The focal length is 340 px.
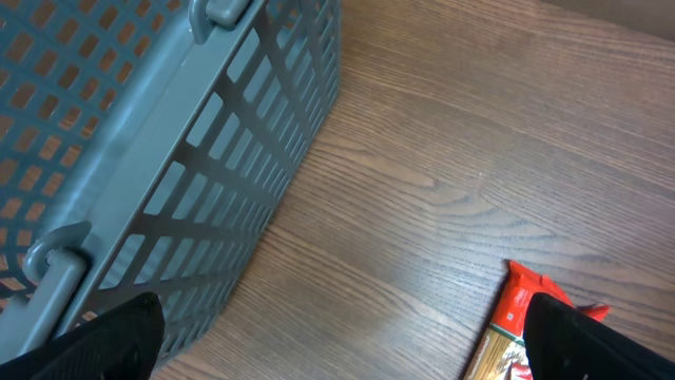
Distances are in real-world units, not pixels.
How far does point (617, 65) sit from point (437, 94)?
19.9cm

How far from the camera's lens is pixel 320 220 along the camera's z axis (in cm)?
38.0

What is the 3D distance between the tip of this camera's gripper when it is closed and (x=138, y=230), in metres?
0.104

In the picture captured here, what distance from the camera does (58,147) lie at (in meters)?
0.339

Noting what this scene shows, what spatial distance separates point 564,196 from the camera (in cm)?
35.6

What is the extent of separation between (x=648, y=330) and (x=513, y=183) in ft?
0.601

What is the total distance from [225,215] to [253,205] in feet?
0.160

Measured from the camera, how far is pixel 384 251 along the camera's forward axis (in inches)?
14.38

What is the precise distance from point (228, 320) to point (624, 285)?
40.6 cm

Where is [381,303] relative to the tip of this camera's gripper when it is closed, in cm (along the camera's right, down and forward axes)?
(4.4, 8.3, 26.0)

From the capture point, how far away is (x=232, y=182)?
0.725 feet

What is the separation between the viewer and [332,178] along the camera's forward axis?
387 mm

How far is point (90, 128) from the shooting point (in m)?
0.364

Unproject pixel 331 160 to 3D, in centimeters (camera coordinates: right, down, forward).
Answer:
(-0.9, -3.4, 39.2)

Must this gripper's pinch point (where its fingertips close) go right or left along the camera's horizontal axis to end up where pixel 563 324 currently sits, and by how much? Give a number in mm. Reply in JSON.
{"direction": "right", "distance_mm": 52}

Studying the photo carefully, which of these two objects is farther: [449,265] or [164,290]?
[449,265]

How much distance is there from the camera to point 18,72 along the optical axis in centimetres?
27.7

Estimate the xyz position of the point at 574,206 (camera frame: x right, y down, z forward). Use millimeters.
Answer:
(244, 16, 353)

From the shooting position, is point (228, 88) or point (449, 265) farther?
point (449, 265)

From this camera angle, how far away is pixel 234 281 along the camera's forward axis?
0.343 metres

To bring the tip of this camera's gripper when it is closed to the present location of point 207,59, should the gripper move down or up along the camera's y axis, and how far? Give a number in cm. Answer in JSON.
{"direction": "up", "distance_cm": 8.8}

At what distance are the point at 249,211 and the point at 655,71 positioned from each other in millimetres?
454

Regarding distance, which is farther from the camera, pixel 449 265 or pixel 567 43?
pixel 567 43

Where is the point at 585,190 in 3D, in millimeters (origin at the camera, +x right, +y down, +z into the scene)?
(258, -1, 355)

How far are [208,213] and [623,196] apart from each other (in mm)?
399

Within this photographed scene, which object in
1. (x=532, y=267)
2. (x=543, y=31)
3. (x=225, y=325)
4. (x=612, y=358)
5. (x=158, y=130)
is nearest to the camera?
(x=612, y=358)

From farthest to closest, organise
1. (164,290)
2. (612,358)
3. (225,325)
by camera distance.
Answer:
1. (225,325)
2. (164,290)
3. (612,358)
